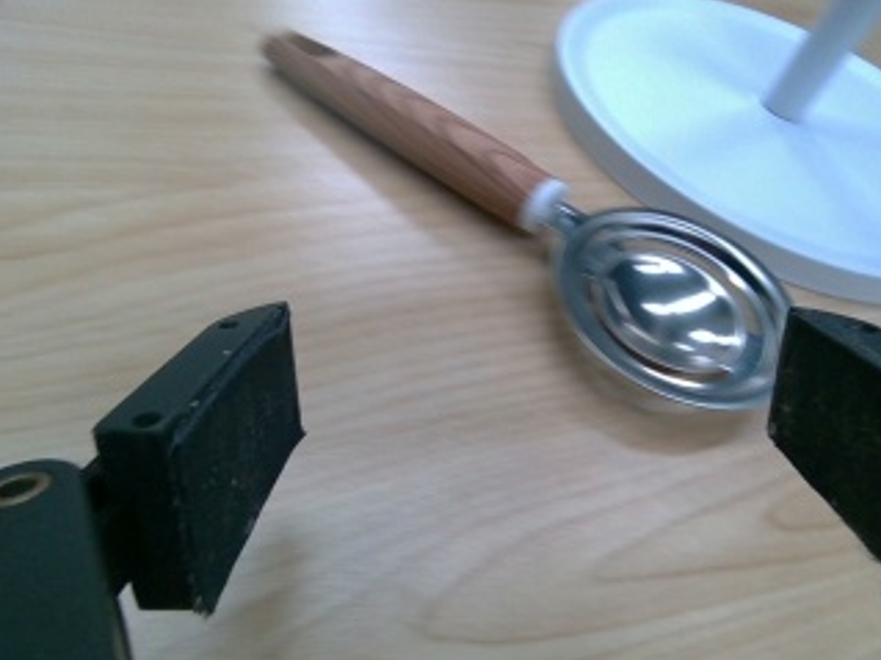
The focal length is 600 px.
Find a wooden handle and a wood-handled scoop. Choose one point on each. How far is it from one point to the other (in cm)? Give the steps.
Wooden handle: at (484, 169), depth ~ 17.8 cm
Wood-handled scoop: at (672, 299), depth ~ 17.0 cm
Gap in the image plane ~ 6.6 cm
Depth gap = 17.8 - 17.0 = 0.8 cm
Distance = sqrt(gap in the image plane**2 + depth gap**2) = sqrt(6.6**2 + 0.8**2) = 6.6 cm
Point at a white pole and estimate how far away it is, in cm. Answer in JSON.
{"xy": [835, 42], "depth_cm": 23.5}
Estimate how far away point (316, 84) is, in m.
0.201
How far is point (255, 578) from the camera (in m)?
0.113
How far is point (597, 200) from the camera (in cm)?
21.0
